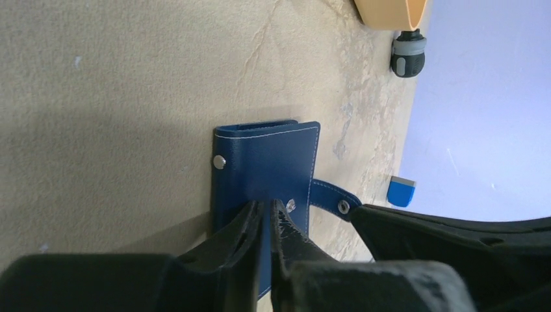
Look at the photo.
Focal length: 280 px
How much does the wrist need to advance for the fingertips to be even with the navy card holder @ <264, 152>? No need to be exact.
Estimated 0.02 m.

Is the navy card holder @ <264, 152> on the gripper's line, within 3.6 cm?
Yes.

